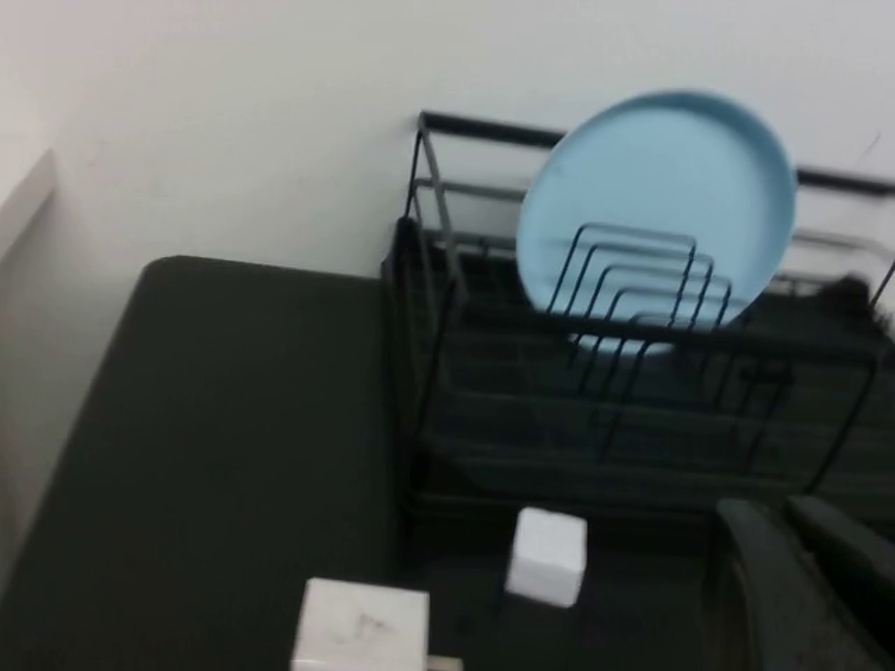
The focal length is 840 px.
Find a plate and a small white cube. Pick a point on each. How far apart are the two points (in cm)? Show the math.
Plate: at (657, 220), depth ≈ 67.4 cm
Small white cube: at (548, 559), depth ≈ 44.7 cm
Offset across the image ≈ 24.3 cm
Depth offset = 67.4 − 44.7 = 22.7 cm
Straight-line distance = √(offset across the image² + depth offset²) = √(24.3² + 22.7²) = 33.3 cm
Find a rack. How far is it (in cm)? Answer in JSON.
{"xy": [567, 406], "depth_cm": 59.0}
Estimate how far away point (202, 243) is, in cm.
74.8
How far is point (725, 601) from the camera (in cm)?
10.2
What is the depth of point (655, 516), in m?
0.509
